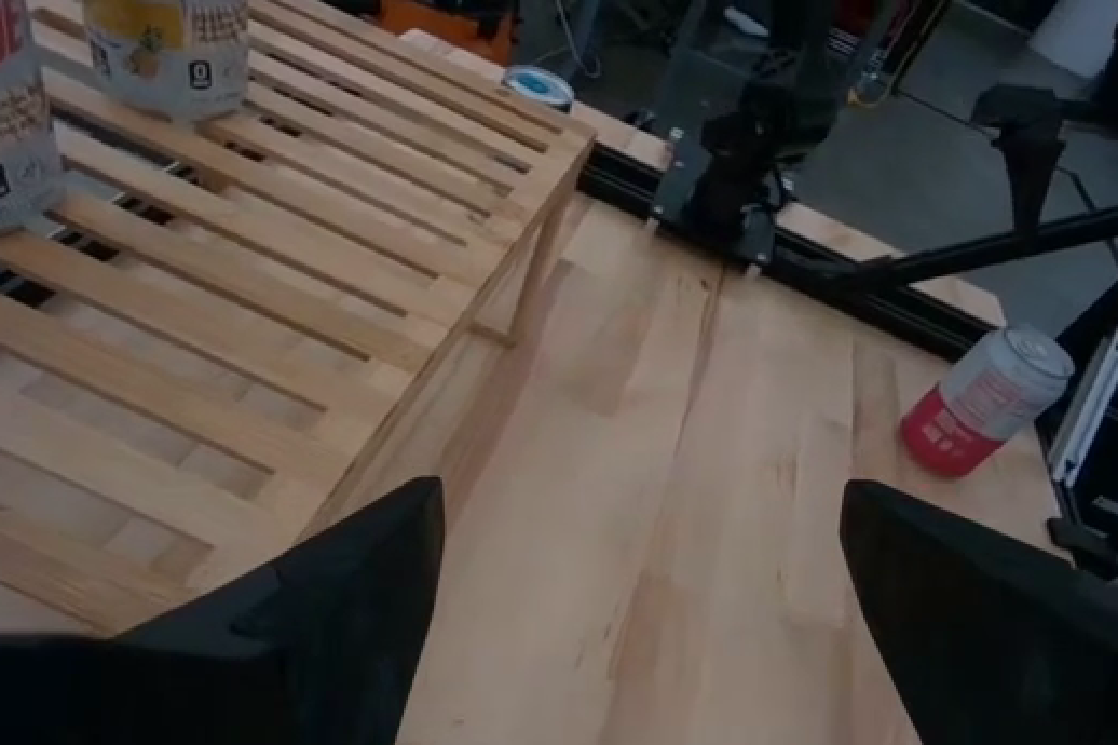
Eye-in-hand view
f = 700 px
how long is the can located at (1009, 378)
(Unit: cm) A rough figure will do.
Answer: 13 cm
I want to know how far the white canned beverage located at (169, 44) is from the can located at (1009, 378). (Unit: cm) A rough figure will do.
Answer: 52 cm
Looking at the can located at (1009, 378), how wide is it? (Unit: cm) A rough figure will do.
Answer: 6 cm
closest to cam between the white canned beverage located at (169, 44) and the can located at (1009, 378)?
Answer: the white canned beverage
